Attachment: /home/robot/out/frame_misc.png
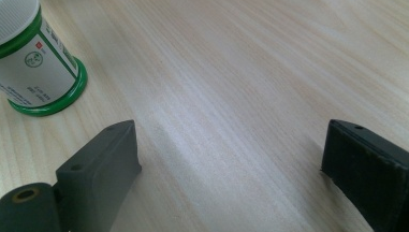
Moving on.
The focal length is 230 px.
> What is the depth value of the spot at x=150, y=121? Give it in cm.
11.3
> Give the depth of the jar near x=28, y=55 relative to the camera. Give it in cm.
9.6
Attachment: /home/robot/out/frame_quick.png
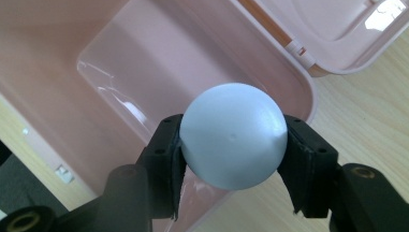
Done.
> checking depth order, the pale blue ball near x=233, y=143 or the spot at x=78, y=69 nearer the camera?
pale blue ball near x=233, y=143
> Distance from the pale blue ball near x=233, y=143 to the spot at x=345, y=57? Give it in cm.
12.7
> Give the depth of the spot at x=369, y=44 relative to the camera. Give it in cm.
16.2
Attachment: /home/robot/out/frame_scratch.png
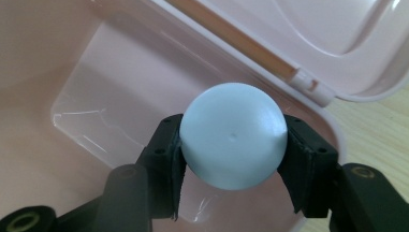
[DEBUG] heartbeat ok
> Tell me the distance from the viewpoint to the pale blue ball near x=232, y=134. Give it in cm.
8.5
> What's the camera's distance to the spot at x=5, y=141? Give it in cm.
19.2
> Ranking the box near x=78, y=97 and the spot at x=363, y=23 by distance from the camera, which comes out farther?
box near x=78, y=97
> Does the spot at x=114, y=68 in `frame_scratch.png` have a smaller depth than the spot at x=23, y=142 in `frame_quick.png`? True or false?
true
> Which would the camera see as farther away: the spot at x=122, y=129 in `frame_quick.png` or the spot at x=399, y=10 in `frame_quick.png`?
spot at x=122, y=129 in `frame_quick.png`
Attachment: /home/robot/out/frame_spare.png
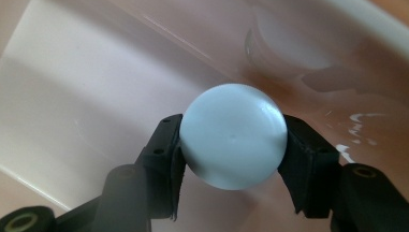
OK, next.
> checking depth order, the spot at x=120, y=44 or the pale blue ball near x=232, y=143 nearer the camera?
pale blue ball near x=232, y=143
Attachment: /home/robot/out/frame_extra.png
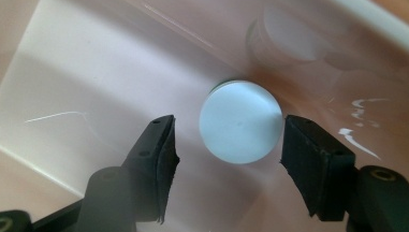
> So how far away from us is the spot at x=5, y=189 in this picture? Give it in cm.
15.5
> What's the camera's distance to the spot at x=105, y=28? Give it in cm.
16.1
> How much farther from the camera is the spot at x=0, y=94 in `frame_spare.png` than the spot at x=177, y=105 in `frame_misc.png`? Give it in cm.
4.6
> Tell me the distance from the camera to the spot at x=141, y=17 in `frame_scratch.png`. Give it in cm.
22.9
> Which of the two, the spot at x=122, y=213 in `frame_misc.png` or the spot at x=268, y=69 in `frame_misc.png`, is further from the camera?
spot at x=268, y=69 in `frame_misc.png`
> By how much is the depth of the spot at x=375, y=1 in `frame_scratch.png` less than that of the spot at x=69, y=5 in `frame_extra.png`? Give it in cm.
2.9
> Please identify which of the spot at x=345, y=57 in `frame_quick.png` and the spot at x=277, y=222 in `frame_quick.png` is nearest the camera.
spot at x=345, y=57 in `frame_quick.png`
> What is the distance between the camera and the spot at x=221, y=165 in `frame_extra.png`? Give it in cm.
17.1
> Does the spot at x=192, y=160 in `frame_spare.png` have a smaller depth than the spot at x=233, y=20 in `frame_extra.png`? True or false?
true
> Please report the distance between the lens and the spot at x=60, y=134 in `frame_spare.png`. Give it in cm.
16.5
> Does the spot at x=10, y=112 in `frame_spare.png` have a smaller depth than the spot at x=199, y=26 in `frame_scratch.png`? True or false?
false
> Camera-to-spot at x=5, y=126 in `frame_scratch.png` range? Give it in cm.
19.9
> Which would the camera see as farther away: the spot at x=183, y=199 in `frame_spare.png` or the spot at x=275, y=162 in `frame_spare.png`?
spot at x=183, y=199 in `frame_spare.png`
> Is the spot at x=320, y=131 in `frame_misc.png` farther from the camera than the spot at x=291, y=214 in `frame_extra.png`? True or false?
false
